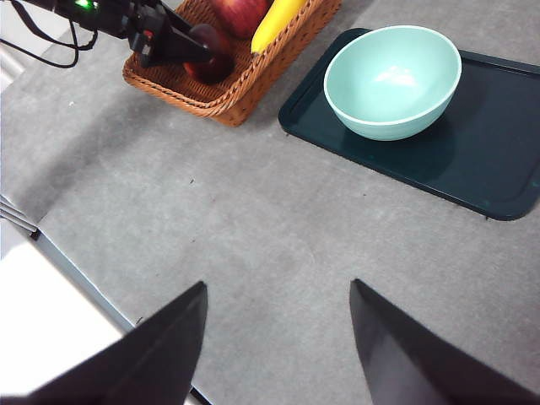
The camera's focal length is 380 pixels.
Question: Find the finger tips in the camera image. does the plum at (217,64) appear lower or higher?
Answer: higher

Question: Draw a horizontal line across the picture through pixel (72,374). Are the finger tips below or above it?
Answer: above

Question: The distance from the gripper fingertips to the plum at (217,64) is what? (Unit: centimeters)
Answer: 41.1

